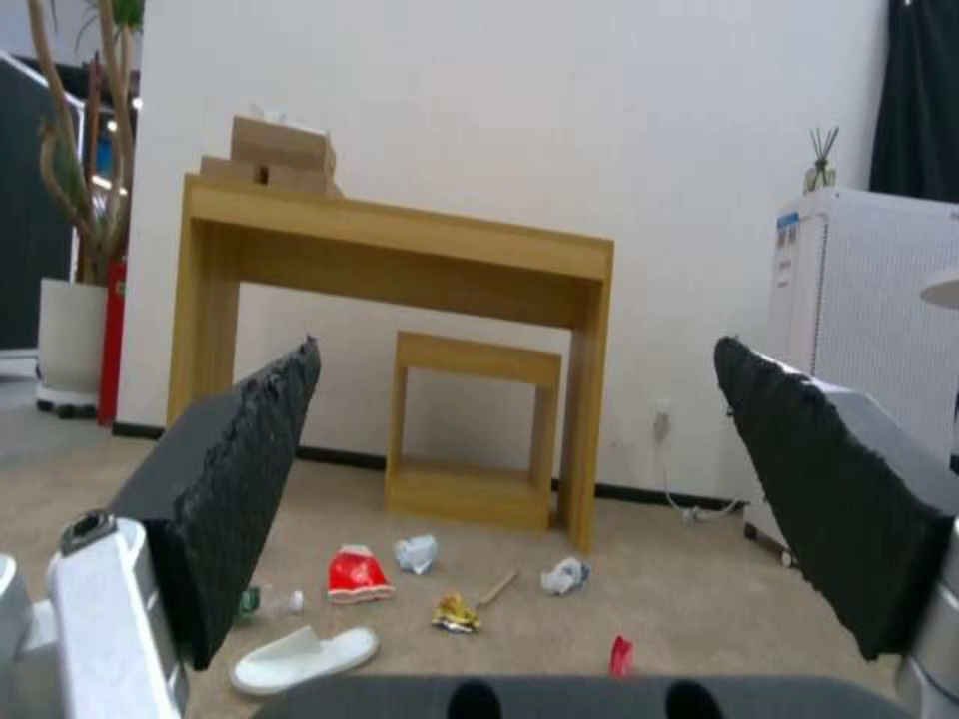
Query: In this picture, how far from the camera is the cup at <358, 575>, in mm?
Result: 1119 millimetres.
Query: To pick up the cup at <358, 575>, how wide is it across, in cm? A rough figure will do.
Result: 13 centimetres.
